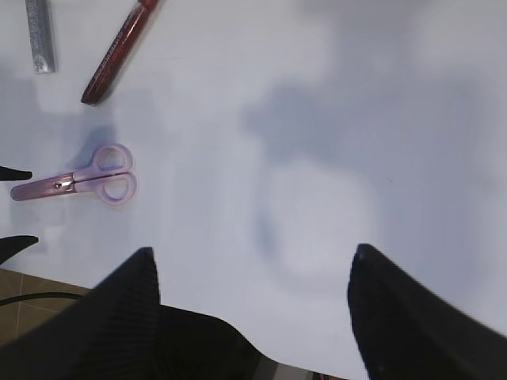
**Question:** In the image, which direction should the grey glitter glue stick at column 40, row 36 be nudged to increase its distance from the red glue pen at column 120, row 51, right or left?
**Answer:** Left

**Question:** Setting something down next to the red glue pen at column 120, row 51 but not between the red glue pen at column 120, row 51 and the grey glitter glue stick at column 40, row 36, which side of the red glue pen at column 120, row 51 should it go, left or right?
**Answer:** Right

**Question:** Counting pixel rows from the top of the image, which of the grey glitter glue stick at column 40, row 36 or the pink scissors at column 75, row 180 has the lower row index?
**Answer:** The grey glitter glue stick

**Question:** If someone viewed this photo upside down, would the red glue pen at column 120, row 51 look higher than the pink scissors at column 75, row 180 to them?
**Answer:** No

